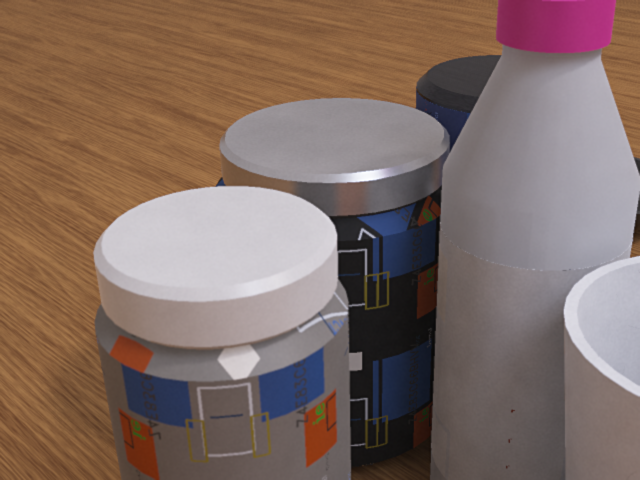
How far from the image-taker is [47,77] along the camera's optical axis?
0.777m

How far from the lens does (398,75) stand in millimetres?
751

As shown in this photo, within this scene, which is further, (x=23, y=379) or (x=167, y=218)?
(x=23, y=379)

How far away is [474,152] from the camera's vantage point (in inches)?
9.21

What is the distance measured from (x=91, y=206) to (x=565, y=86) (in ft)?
1.194

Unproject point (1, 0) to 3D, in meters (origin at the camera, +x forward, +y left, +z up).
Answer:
(1.100, 0.411, 0.309)

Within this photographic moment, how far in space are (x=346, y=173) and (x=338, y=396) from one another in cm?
8.0

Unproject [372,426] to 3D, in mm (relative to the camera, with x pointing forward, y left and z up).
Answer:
(296, -18, -65)

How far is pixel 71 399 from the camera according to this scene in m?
0.352

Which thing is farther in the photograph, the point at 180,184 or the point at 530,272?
the point at 180,184

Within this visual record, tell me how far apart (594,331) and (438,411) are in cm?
7.1

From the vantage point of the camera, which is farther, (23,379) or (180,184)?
(180,184)

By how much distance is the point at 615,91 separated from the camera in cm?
69.4

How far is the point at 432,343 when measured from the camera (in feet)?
0.974

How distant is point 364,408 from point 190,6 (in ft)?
2.739

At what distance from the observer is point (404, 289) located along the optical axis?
0.276 m

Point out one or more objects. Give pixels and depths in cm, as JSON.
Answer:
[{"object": "jar", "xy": [225, 338], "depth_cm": 17.6}]

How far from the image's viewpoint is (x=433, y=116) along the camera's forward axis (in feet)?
1.027
